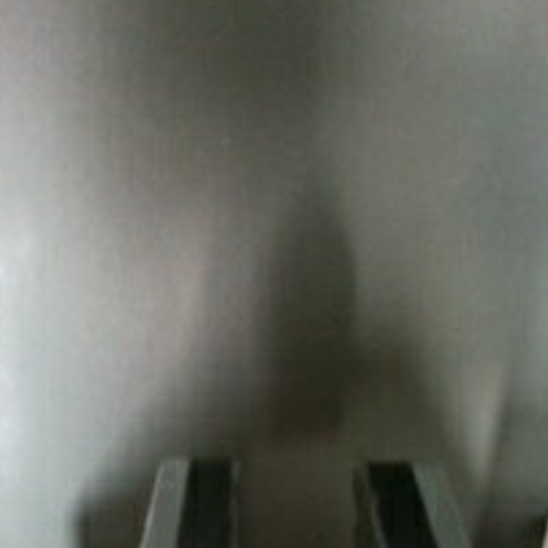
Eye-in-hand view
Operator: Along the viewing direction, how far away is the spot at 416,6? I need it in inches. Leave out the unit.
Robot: 3.1
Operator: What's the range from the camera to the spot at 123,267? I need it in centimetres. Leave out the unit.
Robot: 8.8
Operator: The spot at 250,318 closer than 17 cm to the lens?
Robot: Yes.
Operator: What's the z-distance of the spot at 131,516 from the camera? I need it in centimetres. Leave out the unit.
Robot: 10.3
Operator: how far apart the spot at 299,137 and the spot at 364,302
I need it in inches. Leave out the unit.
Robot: 1.0
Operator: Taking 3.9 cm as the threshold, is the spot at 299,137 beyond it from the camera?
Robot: Yes.
